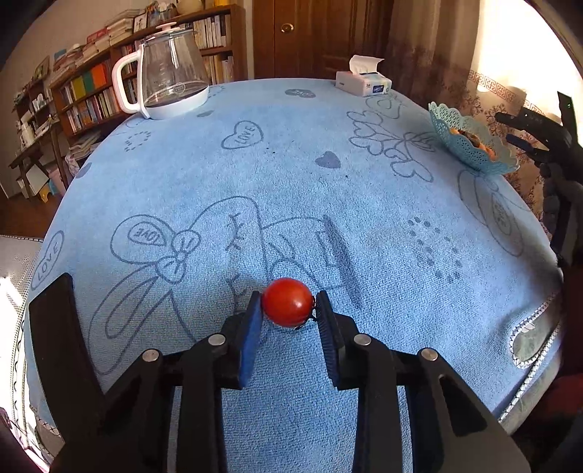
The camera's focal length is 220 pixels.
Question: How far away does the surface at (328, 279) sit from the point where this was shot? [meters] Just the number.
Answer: 0.155

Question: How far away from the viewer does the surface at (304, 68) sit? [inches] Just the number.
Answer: 43.1

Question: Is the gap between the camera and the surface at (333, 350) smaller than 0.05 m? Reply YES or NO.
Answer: NO.

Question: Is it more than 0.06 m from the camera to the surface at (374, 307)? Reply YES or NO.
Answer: YES.

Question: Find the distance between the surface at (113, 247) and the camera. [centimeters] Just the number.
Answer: 16.2

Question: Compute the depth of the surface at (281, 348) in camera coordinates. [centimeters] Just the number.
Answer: 12.5

